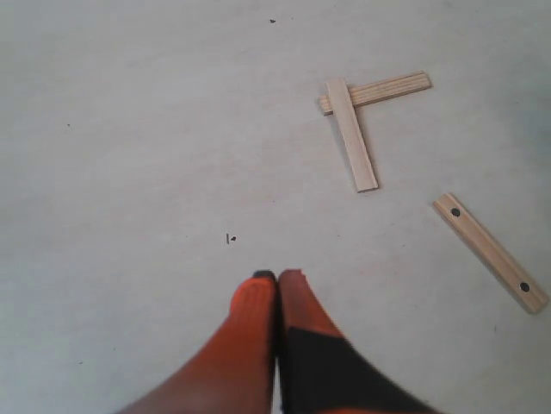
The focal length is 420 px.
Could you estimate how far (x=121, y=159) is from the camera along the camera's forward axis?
1.219 feet

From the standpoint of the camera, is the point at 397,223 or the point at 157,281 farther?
the point at 397,223

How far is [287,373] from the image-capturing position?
0.274ft

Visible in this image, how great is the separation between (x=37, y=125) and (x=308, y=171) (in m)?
0.245

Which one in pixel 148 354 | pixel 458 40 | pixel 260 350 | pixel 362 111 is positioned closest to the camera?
pixel 260 350

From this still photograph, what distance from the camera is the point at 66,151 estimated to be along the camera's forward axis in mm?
372

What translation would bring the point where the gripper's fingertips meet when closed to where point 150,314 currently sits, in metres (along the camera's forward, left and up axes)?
(0.199, 0.094, -0.063)

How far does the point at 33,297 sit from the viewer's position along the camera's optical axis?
0.320 metres

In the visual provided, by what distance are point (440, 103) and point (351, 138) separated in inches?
4.06

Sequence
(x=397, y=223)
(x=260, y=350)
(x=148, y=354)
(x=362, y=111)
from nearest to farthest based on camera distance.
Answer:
(x=260, y=350), (x=148, y=354), (x=397, y=223), (x=362, y=111)

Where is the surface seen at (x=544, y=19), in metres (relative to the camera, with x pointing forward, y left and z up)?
(0.473, -0.300, 0.186)

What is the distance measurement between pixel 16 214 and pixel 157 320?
0.146 meters

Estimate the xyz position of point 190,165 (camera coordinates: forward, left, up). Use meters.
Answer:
(0.373, 0.073, 0.020)

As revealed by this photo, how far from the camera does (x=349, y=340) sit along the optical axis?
319 millimetres

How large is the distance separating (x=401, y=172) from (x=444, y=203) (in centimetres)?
4.4

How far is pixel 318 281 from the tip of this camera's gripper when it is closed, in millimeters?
223

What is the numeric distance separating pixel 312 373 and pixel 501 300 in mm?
324

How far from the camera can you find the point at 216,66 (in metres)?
0.420

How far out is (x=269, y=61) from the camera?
0.427 metres

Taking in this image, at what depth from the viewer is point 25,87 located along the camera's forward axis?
397mm

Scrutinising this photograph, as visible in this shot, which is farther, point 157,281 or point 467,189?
point 467,189

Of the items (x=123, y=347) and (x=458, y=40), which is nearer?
(x=123, y=347)

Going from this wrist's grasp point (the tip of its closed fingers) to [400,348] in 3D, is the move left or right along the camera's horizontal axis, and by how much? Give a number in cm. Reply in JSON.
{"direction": "right", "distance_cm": 9.3}

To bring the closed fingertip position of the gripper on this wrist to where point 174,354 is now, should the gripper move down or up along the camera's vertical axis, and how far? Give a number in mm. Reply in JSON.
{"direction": "down", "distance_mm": 89}

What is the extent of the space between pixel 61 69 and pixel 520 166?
437mm

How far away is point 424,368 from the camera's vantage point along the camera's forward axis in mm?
313

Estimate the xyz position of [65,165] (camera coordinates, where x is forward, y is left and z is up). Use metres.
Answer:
(0.366, 0.178, 0.019)
